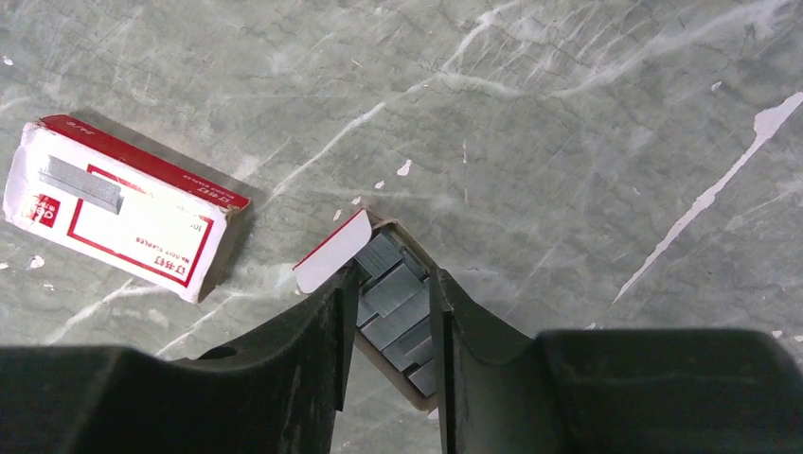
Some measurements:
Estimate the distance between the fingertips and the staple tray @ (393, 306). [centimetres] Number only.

1.4

